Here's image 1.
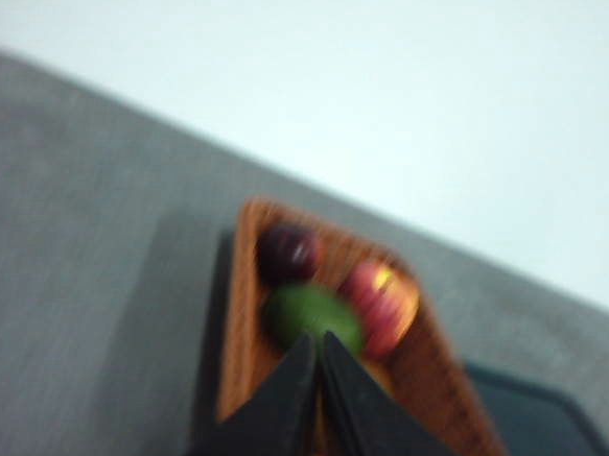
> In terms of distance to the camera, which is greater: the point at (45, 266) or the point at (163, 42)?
The point at (163, 42)
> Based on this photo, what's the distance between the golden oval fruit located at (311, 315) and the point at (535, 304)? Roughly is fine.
60 cm
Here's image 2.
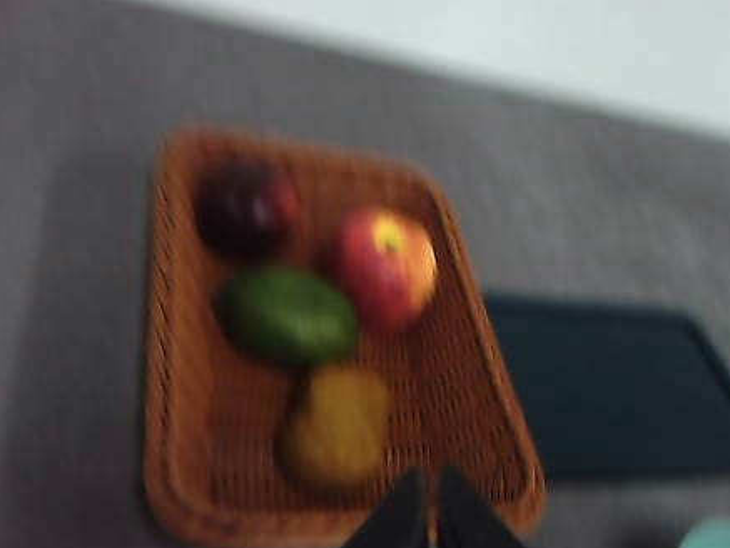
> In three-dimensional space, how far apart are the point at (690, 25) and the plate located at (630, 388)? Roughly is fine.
50 cm
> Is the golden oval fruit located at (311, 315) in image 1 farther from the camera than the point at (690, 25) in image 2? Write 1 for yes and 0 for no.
0
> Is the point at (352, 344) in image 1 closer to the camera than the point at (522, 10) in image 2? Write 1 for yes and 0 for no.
1
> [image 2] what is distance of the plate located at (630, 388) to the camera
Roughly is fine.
55 cm
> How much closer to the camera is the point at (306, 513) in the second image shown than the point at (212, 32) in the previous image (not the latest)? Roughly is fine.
27 cm
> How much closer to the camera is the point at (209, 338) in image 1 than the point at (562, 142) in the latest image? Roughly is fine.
44 cm
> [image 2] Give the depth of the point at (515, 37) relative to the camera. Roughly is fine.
82 cm
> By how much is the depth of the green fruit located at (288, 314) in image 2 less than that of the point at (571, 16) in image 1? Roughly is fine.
27 cm
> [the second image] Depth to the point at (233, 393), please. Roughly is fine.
43 cm
